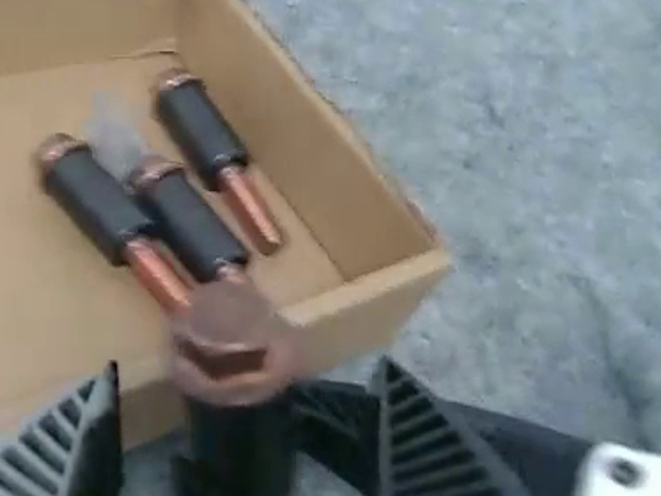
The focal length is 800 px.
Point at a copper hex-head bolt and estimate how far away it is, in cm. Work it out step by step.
Position in the image: (186, 110)
Edges: (199, 175), (243, 145)
Size in pixels = sqrt((243 - 199)^2 + (175 - 145)^2) = 53 px
True size: about 1.7 cm
Depth = focal length * true size / size in pixels = 800 * 1.7 / 53 = 25.7 cm
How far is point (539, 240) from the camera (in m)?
0.278
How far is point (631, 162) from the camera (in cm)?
31.6
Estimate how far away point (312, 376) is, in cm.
22.5
